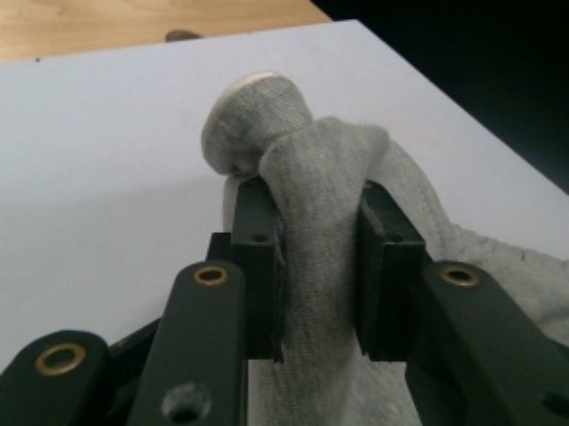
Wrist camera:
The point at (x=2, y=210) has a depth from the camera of 195 mm.
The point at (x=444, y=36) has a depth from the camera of 882 mm.
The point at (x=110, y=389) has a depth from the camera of 61 mm.
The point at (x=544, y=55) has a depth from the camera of 752 mm.
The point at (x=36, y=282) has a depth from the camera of 182 mm.
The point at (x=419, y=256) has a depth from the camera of 80 mm.
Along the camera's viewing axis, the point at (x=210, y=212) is 247 mm out.
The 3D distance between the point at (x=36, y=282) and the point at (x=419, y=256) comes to 170 mm.
